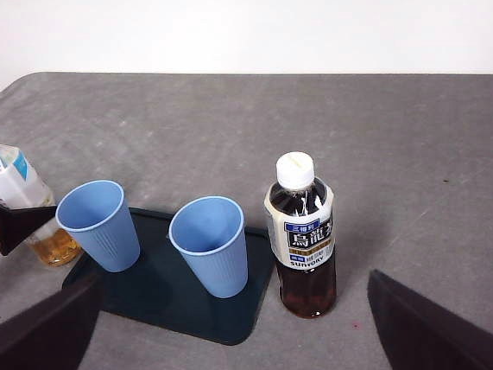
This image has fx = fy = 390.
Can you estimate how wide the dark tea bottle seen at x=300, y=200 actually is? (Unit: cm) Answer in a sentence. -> The estimated width of the dark tea bottle seen at x=300, y=200 is 5.6 cm.
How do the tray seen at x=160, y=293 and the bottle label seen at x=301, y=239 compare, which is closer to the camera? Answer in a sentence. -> Comparing the tray seen at x=160, y=293 with the bottle label seen at x=301, y=239, the nearer to the camera is the bottle label.
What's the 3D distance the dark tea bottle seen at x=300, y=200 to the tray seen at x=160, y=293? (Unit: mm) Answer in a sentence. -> The vector from the dark tea bottle seen at x=300, y=200 to the tray seen at x=160, y=293 has a length of 256 mm.
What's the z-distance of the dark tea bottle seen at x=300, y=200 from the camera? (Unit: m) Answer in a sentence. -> The dark tea bottle seen at x=300, y=200 appears at a camera distance of 0.327 m.
